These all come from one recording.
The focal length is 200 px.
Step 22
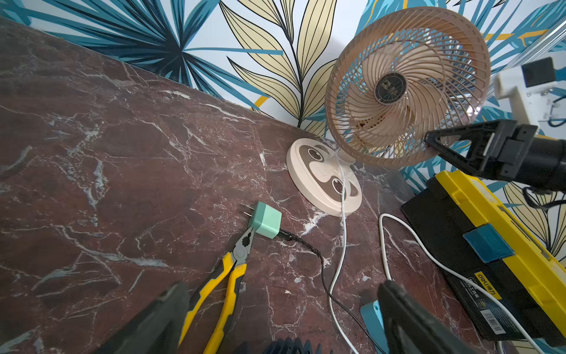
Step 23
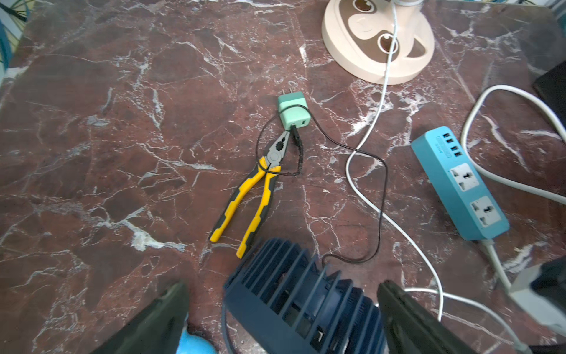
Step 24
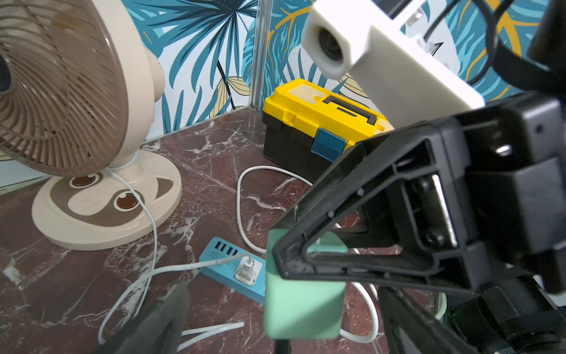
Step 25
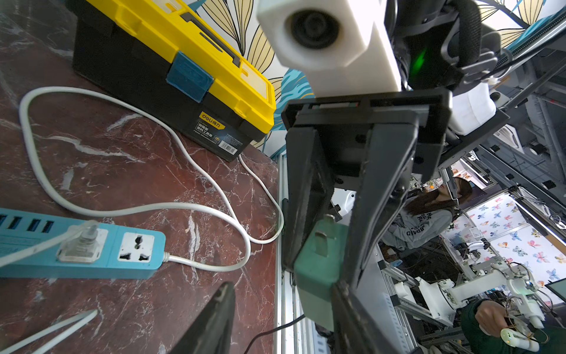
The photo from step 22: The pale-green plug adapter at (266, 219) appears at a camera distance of 12.1 in.
